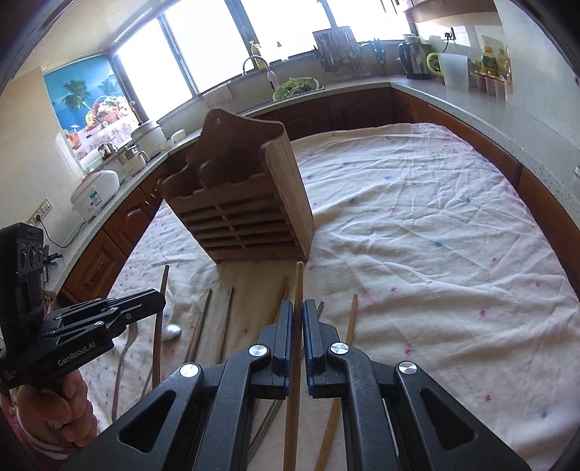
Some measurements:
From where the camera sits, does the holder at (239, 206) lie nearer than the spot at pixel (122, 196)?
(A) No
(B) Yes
(B)
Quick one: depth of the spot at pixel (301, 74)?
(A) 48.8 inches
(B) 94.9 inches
(A)
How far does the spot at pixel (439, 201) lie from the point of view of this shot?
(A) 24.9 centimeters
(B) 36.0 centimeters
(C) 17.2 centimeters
(A)
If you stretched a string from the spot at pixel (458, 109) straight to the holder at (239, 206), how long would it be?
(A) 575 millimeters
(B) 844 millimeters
(A)
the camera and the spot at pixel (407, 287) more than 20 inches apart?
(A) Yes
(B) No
(B)
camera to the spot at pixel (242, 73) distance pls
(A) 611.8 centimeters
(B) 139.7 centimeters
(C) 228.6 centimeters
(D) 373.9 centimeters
(B)
